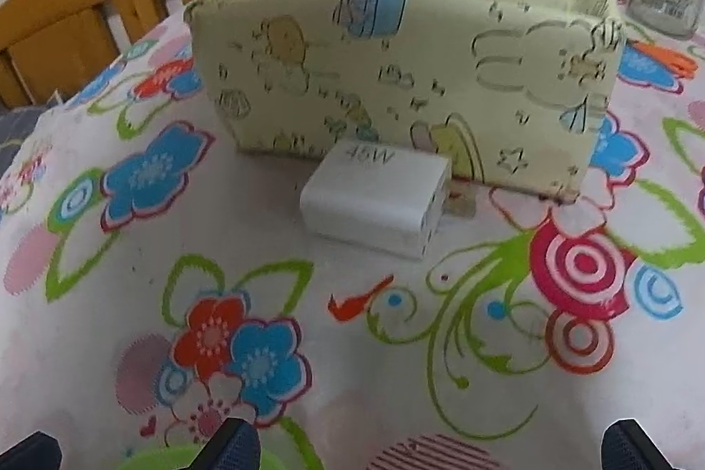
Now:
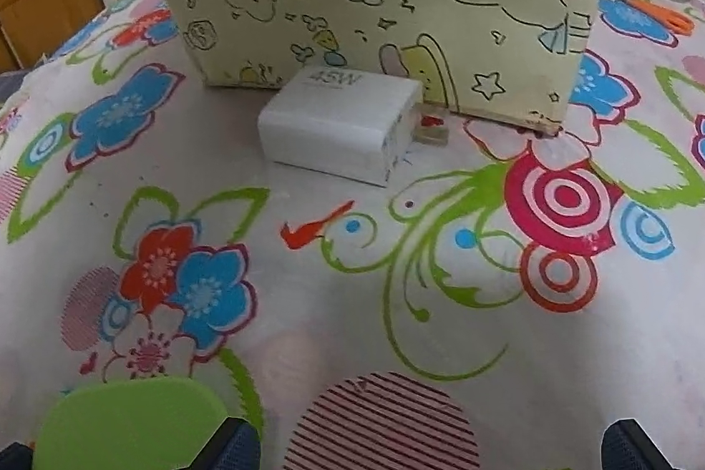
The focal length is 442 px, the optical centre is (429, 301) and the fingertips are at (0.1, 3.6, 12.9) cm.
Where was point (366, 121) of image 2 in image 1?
[404, 202]
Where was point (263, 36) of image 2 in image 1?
[297, 109]
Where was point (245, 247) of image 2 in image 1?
[296, 320]
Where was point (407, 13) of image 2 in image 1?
[437, 95]
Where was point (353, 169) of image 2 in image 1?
[392, 244]
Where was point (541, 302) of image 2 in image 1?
[565, 366]
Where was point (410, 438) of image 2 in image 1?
out of view
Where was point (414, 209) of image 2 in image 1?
[449, 283]
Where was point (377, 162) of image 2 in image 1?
[415, 239]
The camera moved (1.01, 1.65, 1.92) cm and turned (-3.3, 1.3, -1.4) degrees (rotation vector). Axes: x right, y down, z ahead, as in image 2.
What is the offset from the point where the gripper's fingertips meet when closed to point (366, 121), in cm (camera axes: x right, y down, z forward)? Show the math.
Same point in image 1: (404, 202)
Lens distortion: too large to triangulate
Estimated depth ≈ 15.3 cm
Right of the camera ≈ -2.4 cm
Down from the camera ≈ -6.7 cm
From the fingertips = (right, down, depth) − fingertips = (-2.4, -6.7, 15.3) − (0.1, 3.6, 12.9) = (-2.5, -10.3, 2.4) cm
Between the fingers? no
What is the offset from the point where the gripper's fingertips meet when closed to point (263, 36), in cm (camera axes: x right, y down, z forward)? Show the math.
Same point in image 1: (297, 109)
Lens distortion: too large to triangulate
Estimated depth ≈ 16.7 cm
Right of the camera ≈ -7.7 cm
Down from the camera ≈ -12.2 cm
From the fingertips = (right, down, depth) − fingertips = (-7.7, -12.2, 16.7) − (0.1, 3.6, 12.9) = (-7.8, -15.8, 3.8) cm
Between the fingers? no
